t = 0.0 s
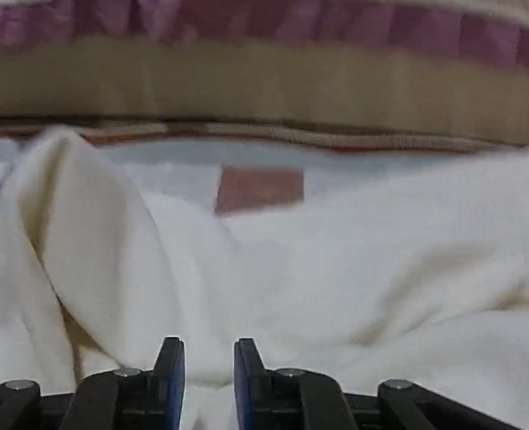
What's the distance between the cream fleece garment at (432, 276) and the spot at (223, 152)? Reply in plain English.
Somewhere around 23 cm.
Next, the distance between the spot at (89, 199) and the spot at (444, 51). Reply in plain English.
~33 cm
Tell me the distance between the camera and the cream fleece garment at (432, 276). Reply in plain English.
About 27 cm from the camera.
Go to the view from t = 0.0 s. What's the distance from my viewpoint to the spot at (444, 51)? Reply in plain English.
40 cm or so.
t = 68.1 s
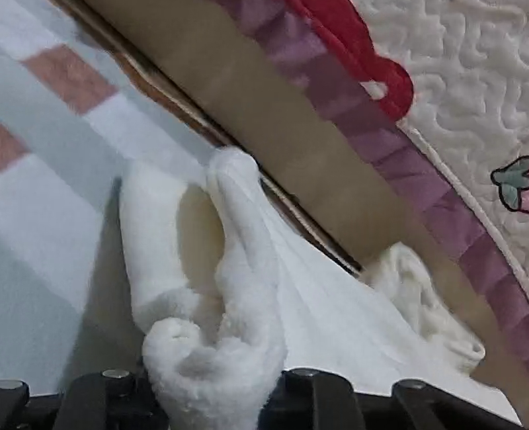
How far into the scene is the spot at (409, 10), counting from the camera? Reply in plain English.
37 cm or so.
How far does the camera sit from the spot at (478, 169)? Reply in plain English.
Roughly 43 cm.
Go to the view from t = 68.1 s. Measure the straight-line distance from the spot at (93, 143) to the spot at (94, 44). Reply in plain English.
I get 13 cm.
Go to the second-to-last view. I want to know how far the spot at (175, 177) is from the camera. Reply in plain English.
Roughly 41 cm.
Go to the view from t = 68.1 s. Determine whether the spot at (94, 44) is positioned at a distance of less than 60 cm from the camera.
yes
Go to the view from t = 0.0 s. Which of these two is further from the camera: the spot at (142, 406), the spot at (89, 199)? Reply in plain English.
The spot at (89, 199) lies farther out.
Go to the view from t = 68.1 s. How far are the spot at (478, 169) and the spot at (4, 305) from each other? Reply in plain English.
I get 40 cm.
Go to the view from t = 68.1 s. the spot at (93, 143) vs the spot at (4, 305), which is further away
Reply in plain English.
I think the spot at (93, 143).
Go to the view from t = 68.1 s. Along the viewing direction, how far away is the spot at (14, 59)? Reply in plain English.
Maybe 33 cm.
